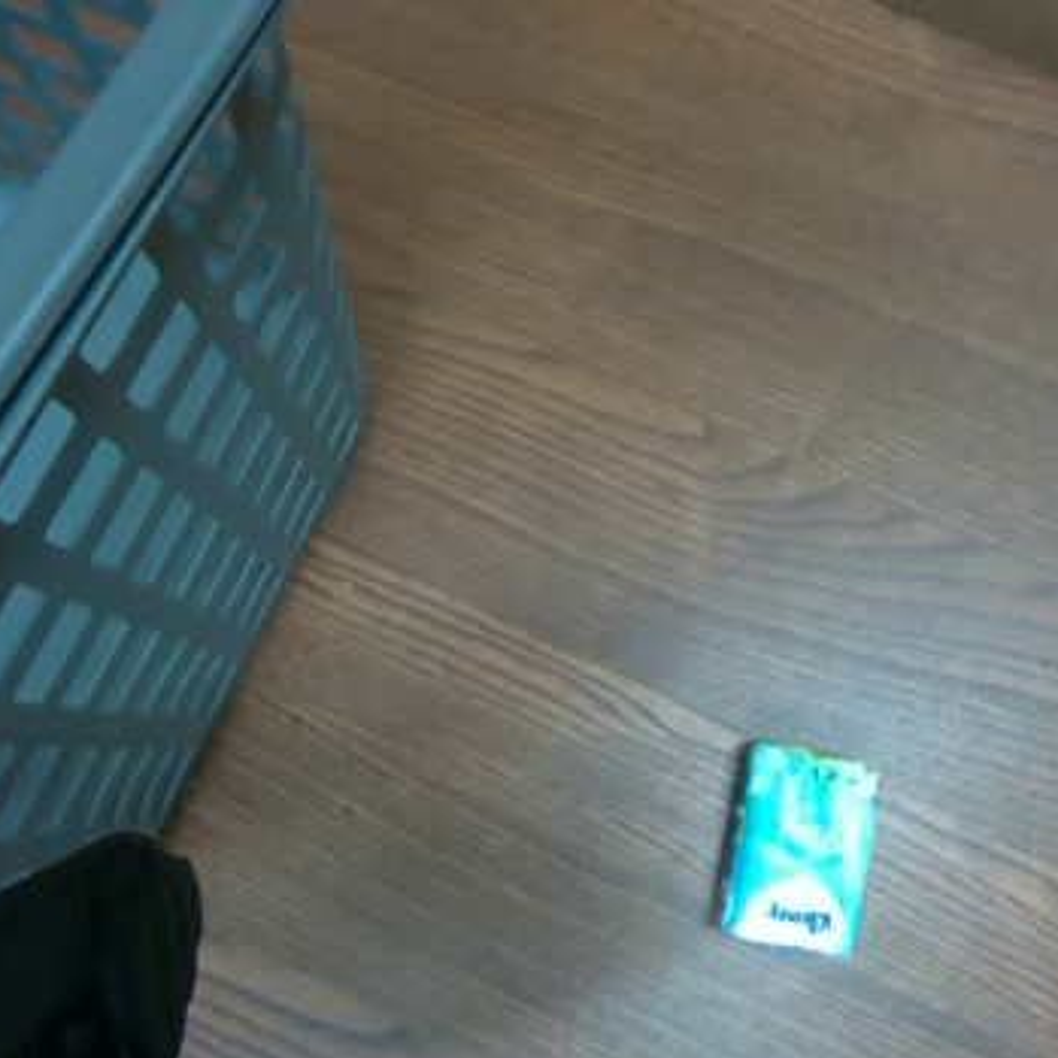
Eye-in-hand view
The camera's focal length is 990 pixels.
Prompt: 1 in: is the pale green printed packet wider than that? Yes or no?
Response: Yes.

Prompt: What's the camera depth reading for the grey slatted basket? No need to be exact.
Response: 6 in.

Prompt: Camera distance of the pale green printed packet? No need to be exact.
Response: 15 in.

